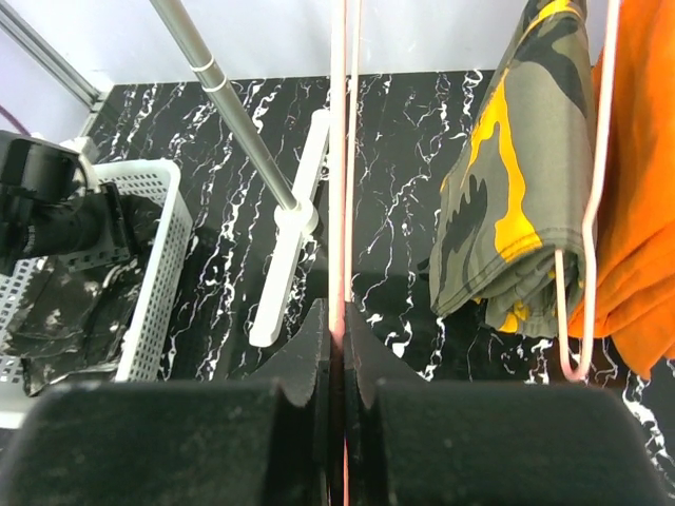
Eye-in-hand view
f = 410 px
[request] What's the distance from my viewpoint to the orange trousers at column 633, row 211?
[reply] ~26.5 cm
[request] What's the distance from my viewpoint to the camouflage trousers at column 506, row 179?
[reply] ~31.2 cm
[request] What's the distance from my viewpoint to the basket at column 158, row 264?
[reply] ~49.3 cm
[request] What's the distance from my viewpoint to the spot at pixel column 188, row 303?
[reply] ~58.2 cm
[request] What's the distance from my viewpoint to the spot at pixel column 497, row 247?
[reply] ~29.1 cm
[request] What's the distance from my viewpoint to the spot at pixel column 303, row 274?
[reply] ~55.7 cm
